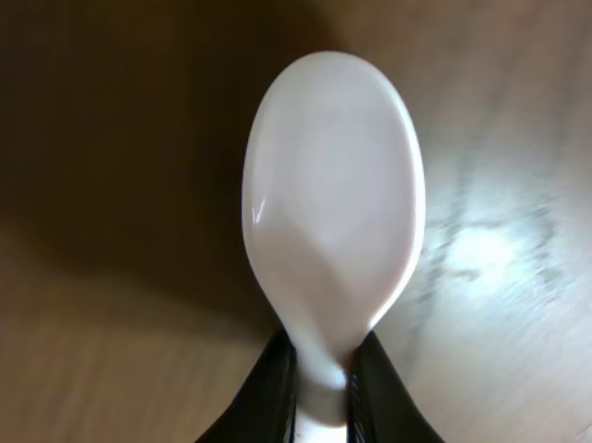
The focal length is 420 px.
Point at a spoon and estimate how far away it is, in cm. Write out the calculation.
Position in the image: (332, 176)
Edge pixels: (246, 247), (420, 247)
Apparent span = 420 - 246 = 174 px
Actual span ≈ 3.4 cm
Depth = focal length × actual span / apparent span = 420 × 3.4 / 174 = 8.2 cm
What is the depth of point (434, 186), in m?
0.087
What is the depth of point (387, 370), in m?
0.072
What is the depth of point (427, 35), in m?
0.075
